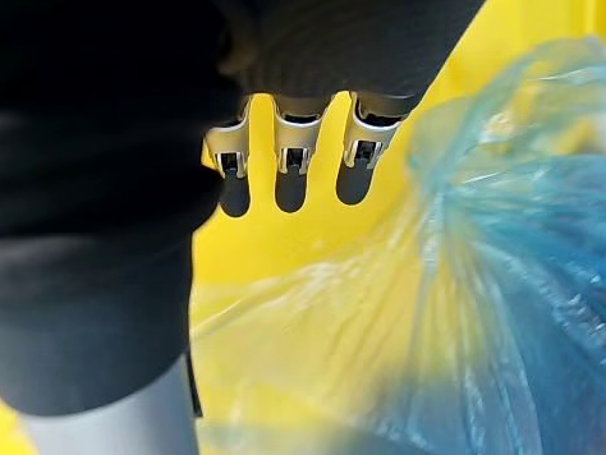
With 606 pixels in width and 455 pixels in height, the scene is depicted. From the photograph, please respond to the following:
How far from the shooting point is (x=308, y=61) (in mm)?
71

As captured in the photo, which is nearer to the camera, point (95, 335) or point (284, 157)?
point (95, 335)

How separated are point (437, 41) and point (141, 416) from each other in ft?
0.280

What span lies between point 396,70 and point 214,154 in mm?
84

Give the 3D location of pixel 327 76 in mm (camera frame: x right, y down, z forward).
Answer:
(5, -29, 76)

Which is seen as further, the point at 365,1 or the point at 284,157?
the point at 284,157

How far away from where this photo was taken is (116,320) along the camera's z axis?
0.186 ft

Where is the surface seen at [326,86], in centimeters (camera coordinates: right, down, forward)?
(0.5, -2.8, 7.8)

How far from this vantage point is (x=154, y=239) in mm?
55

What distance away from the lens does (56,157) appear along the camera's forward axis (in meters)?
0.044

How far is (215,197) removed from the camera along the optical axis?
0.211 ft

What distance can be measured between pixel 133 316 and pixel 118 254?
0.011 m

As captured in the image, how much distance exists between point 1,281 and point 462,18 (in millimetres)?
83

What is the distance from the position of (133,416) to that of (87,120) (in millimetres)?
49

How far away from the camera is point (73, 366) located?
56 mm

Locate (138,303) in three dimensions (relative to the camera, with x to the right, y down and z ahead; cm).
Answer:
(-2.6, 1.2, 5.8)

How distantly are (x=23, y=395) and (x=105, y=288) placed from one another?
24mm

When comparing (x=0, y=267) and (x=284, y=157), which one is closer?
(x=0, y=267)

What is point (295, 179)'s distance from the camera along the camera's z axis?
15.7 centimetres

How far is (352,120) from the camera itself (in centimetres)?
12.8

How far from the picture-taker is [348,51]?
2.76 inches
